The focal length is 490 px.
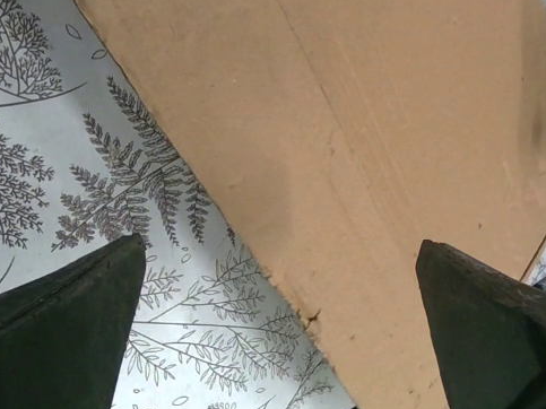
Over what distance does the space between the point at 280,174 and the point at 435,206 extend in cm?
9.7

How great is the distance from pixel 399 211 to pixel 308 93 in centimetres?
7.5

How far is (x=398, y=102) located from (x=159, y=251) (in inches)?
4.90

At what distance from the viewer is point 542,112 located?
29.3 centimetres

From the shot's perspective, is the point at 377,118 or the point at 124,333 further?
the point at 377,118

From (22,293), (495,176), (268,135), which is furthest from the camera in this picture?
(495,176)

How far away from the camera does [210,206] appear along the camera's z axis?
0.759 feet

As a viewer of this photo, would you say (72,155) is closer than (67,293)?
No

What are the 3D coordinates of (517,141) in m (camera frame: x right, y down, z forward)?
(0.143, -0.037, 0.279)

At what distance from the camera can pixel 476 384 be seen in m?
0.105

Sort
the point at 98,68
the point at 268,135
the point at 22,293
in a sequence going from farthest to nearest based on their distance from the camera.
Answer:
1. the point at 98,68
2. the point at 268,135
3. the point at 22,293

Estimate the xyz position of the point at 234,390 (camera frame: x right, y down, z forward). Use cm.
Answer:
(-1.9, 9.5, 25.0)

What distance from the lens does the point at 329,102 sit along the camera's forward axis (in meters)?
0.188

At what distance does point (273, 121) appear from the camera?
17.3 cm

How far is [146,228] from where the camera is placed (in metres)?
0.213

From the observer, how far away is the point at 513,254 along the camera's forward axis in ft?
0.955

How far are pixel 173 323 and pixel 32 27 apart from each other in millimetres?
135

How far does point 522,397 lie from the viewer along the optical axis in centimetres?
8.4

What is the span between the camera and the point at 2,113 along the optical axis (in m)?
0.176

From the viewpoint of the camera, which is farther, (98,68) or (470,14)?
(470,14)

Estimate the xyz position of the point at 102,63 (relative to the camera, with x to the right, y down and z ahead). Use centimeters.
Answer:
(-6.8, -5.6, 19.4)

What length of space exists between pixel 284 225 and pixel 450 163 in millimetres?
107

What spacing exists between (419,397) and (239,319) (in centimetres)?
10.3
